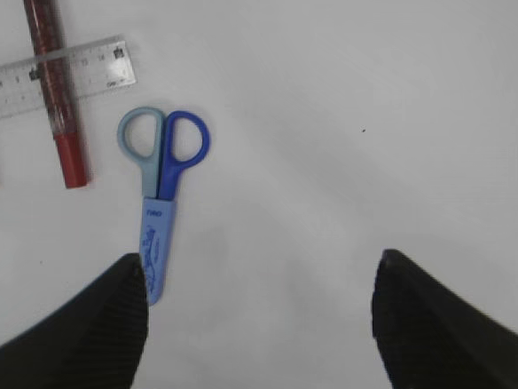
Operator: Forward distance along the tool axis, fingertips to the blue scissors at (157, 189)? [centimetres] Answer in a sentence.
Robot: Measured along the approach axis, the fingertips are short of the blue scissors at (157, 189) by 13.5 cm.
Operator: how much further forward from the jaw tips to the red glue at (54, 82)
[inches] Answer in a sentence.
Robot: Along where the gripper points, the separation between its tips and the red glue at (54, 82) is 5.9 in.
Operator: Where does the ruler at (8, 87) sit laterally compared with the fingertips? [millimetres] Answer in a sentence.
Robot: The horizontal offset in the image from the tool tip to the ruler at (8, 87) is 144 mm to the left.
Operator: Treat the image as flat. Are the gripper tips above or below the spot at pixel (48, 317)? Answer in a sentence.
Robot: The gripper tips appear above the spot at pixel (48, 317) in the image.
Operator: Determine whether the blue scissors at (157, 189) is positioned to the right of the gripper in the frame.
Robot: no
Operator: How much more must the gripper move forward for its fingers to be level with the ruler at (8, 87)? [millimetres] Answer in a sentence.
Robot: The gripper's remaining advance to be level with the ruler at (8, 87) is 161 mm.
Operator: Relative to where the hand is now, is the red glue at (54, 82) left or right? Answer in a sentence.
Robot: To grasp the red glue at (54, 82), the jaws have to slide left.
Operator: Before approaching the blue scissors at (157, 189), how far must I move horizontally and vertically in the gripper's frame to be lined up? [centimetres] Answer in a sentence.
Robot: The in-plane displacement from the gripper axis to the blue scissors at (157, 189) amounts to 5.8 cm to the left and 4.4 cm down.
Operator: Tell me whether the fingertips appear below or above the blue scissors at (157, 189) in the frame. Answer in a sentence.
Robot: In the frame, the fingertips are below the blue scissors at (157, 189).
